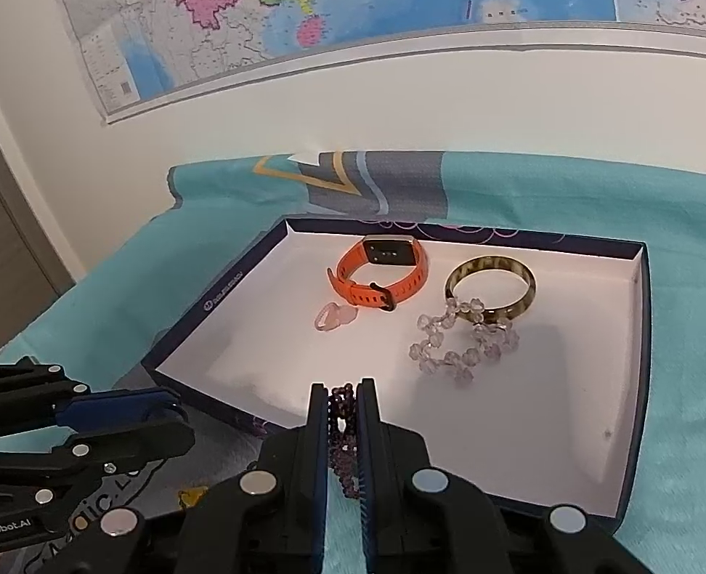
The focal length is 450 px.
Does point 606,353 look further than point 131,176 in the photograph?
No

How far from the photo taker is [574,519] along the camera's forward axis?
6.5 centimetres

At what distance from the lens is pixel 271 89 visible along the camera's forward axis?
1.484 feet

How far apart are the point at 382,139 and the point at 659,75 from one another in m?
0.265

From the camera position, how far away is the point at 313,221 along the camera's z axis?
381 millimetres

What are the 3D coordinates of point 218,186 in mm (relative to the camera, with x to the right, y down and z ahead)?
(-177, -134, 562)

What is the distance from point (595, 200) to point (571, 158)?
0.039 m

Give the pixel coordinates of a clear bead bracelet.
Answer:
[456,341]

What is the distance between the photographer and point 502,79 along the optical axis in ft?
1.047

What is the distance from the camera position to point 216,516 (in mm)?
67

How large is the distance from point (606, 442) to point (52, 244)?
1.557 metres

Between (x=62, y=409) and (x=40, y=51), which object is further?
(x=40, y=51)

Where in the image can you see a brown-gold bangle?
(490,286)

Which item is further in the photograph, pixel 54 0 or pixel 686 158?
pixel 54 0

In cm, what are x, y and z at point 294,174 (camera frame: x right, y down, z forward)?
(-6.5, -12.7, 48.6)

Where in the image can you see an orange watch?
[381, 273]

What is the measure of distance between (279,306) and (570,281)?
0.214 meters

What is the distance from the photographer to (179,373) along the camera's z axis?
0.972 feet

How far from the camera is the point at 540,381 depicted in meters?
0.226

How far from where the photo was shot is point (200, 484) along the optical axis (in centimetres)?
23.0
